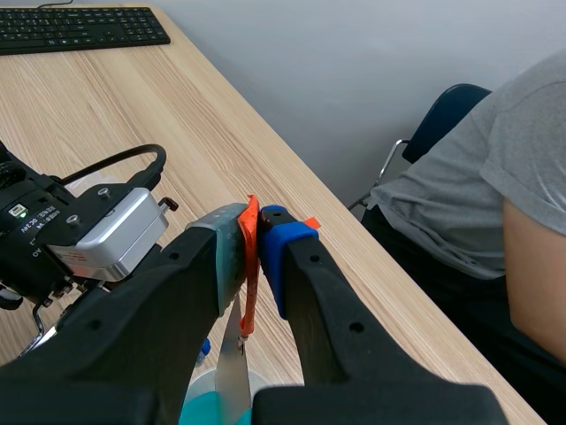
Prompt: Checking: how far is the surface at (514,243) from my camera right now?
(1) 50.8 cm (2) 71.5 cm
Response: 1

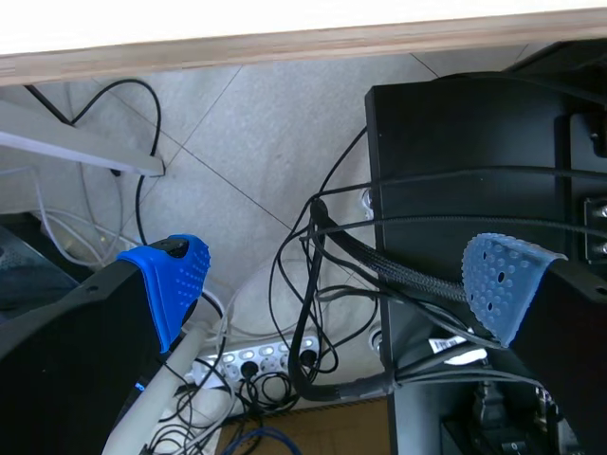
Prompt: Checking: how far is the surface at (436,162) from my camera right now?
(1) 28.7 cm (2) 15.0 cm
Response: 1

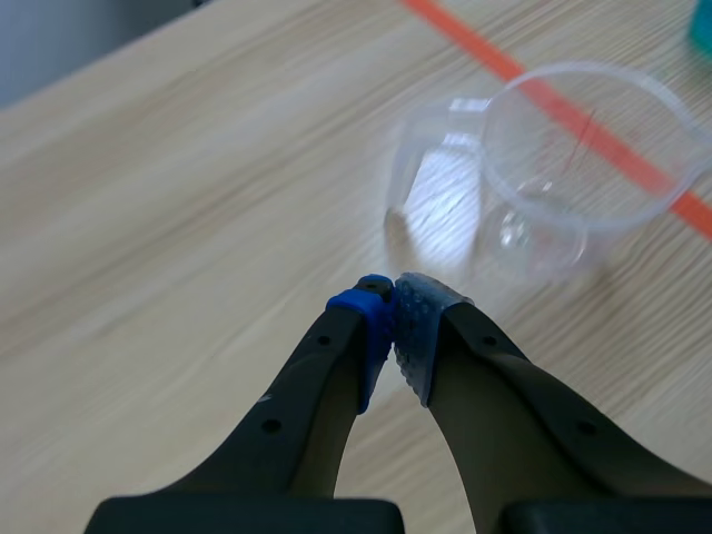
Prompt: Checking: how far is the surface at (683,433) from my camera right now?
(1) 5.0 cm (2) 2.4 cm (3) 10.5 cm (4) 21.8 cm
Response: 4

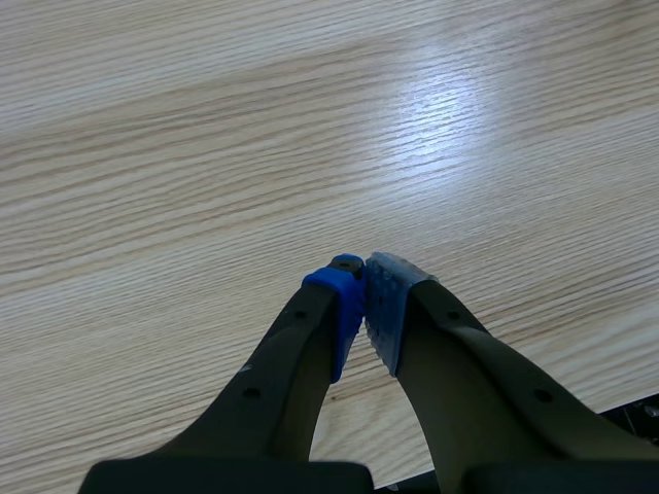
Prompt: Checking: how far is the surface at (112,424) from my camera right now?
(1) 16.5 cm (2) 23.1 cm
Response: 1

